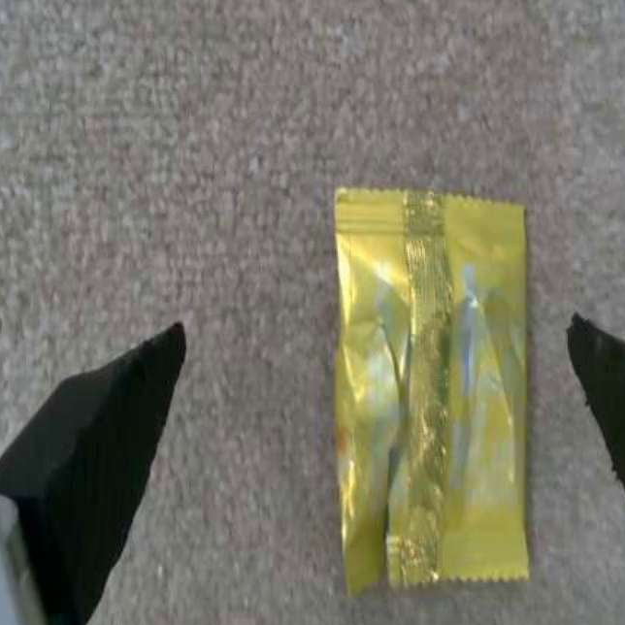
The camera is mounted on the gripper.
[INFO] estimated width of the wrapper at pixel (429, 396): 5.8 centimetres
